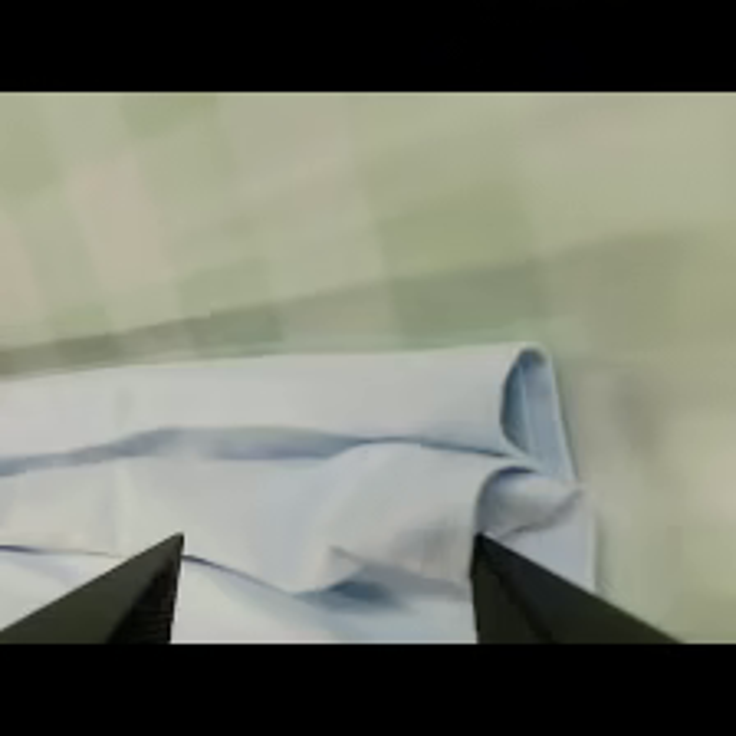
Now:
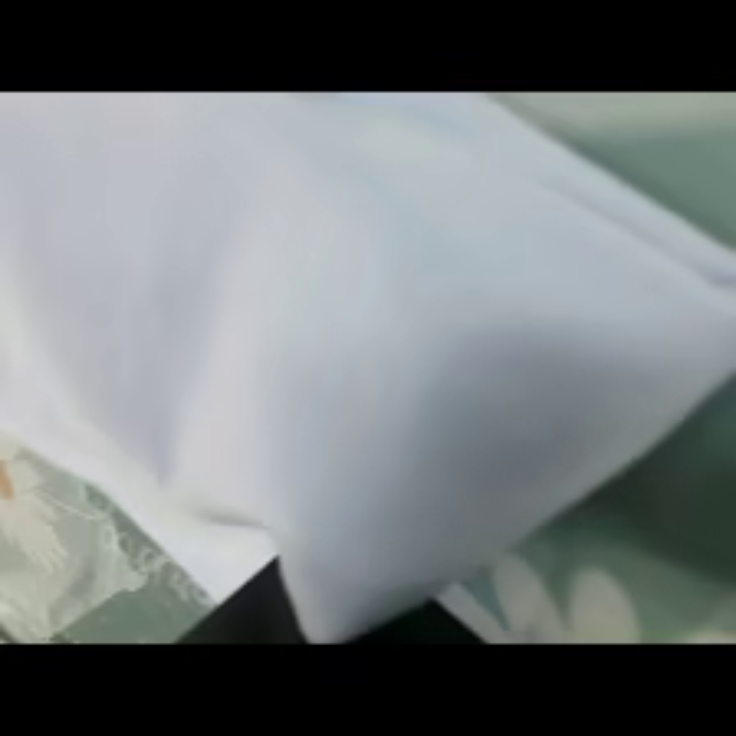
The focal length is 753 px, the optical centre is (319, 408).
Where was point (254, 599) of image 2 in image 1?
on the gripper
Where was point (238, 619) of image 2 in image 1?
on the gripper
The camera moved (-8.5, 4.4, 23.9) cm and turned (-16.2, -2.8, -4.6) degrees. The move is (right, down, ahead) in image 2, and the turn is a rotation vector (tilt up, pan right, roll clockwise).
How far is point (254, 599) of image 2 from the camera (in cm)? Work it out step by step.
In image 1: it moves with the camera, so can't triangulate
Depth ≈ 14.9 cm
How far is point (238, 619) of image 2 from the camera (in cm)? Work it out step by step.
In image 1: it moves with the camera, so can't triangulate
Depth ≈ 14.0 cm
